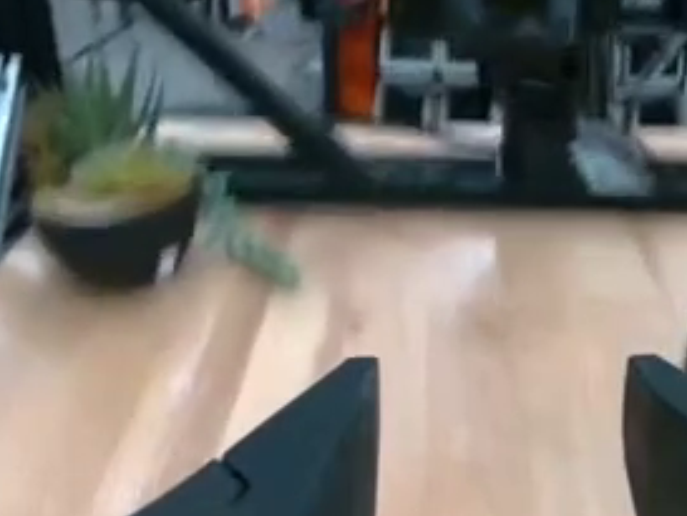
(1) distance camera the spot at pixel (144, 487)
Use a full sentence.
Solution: The depth of the spot at pixel (144, 487) is 35.3 centimeters.
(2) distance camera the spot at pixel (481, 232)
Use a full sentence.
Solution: The depth of the spot at pixel (481, 232) is 55.5 centimeters.
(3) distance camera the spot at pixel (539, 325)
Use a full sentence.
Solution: The depth of the spot at pixel (539, 325) is 44.8 centimeters.
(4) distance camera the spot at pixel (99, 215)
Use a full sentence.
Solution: The depth of the spot at pixel (99, 215) is 46.4 centimeters.
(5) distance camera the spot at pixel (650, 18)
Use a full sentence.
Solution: The depth of the spot at pixel (650, 18) is 37.6 centimeters.
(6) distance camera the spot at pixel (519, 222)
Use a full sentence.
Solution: The depth of the spot at pixel (519, 222) is 56.9 centimeters.
